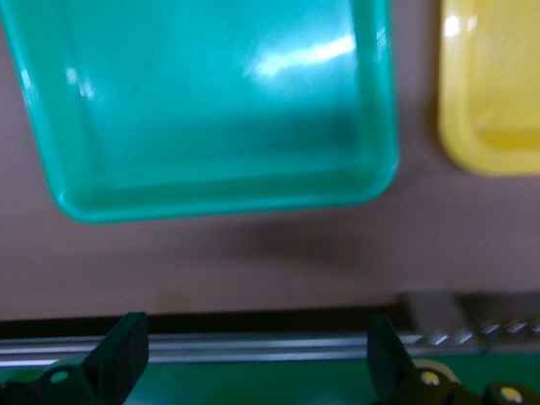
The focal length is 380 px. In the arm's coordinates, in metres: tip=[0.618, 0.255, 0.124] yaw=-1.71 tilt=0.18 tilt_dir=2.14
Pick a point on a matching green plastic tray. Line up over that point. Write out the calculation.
Matching green plastic tray: at (196, 84)
Spot straight below the gripper: (292, 228)
Offset right in the picture: about -0.068 m
Offset up in the picture: about 0.108 m
Picture right, in the arm's axes = (cos(yaw), sin(yaw)) = (cos(-1.71), sin(-1.71)) = (-0.139, -0.990)
Picture up, in the arm's axes = (-sin(yaw), cos(yaw)) = (0.990, -0.139)
Move = offset right * picture right + offset up * picture up = -0.068 * (-0.139, -0.990) + 0.108 * (0.990, -0.139) = (0.116, 0.052) m
Target = tip + move = (0.618, 0.255) + (0.116, 0.052) = (0.734, 0.307) m
Distance to move = sqrt(0.116^2 + 0.052^2) = 0.127 m
Lined up before the move (within 0.02 m)? 0.127 >= 0.02, so no
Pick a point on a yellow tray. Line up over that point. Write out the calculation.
Yellow tray: at (518, 89)
Spot straight below the gripper: (292, 228)
Offset right in the picture: about 0.149 m
Offset up in the picture: about 0.101 m
Picture right, in the arm's axes = (cos(yaw), sin(yaw)) = (cos(-1.71), sin(-1.71)) = (-0.139, -0.990)
Picture up, in the arm's axes = (-sin(yaw), cos(yaw)) = (0.990, -0.139)
Move = offset right * picture right + offset up * picture up = 0.149 * (-0.139, -0.990) + 0.101 * (0.990, -0.139) = (0.079, -0.162) m
Target = tip + move = (0.618, 0.255) + (0.079, -0.162) = (0.697, 0.093) m
Distance to move = sqrt(0.079^2 + (-0.162)^2) = 0.180 m
Lined up before the move (within 0.02 m)? 0.180 >= 0.02, so no
